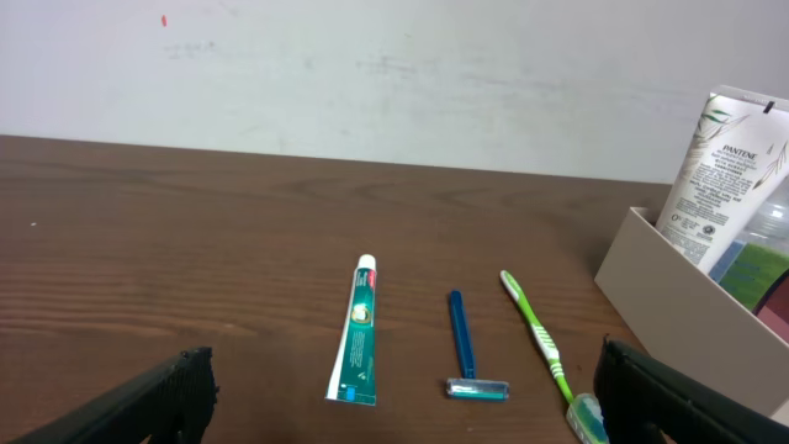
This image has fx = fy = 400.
**Question:** how do i move the hand so it points straight at the green toothbrush, left/right and up/down
(in inches) Roughly is fine. Leave out the unit. Use signs: + is left and up.
**Answer:** [-5, -6]

**Question:** What lateral correction lines the TCP up with the tube seen at 735,168 in inches? Roughly is fine. Leave out the unit. Positive means left.
**Answer:** -10

**Question:** What is the remaining forward travel for the fingers to reach the green toothbrush in inches? Roughly is fine. Leave out the unit.
**Answer:** 4

**Question:** what's the forward distance to the tube seen at 735,168 from the fingertips along the gripper's pointing direction
(in inches) Roughly is fine. Leave out the unit.
**Answer:** 8

